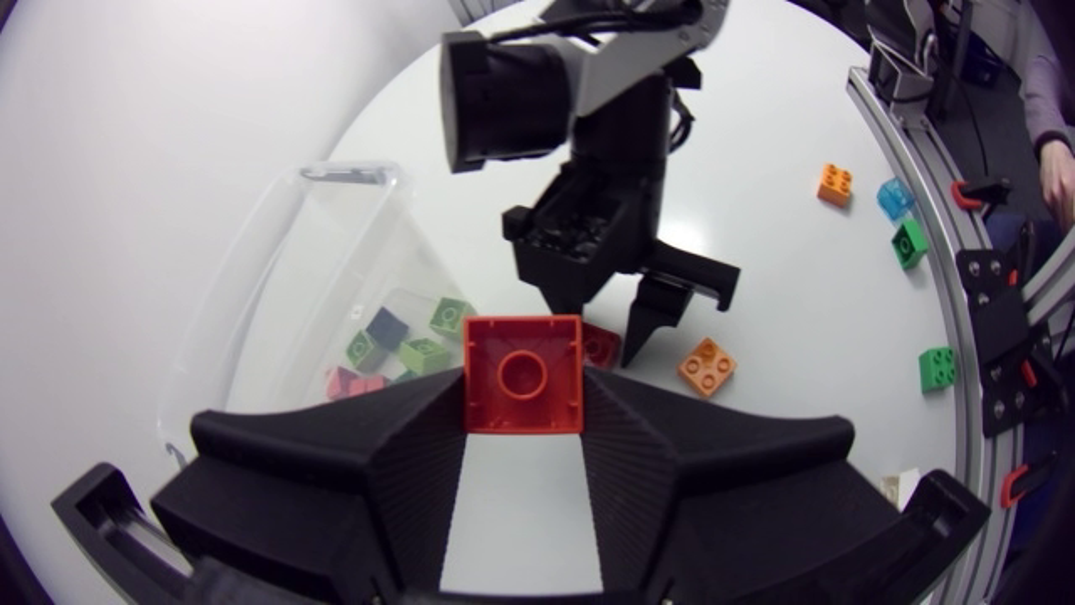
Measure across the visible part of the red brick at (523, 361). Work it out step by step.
Actual span ≈ 3.2 cm
Opposite edges: (523, 316), (523, 434)
Span in pixels = 434 - 316 = 118 px
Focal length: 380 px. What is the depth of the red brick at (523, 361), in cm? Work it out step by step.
Distance = focal length * actual span / span in pixels = 380 * 3.2 / 118 = 10.3 cm
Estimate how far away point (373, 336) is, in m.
0.217
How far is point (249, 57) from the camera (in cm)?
47.7
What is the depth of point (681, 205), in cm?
32.7
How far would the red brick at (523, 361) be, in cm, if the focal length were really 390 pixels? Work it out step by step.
Distance = focal length * actual span / span in pixels = 390 * 3.2 / 118 = 10.6 cm
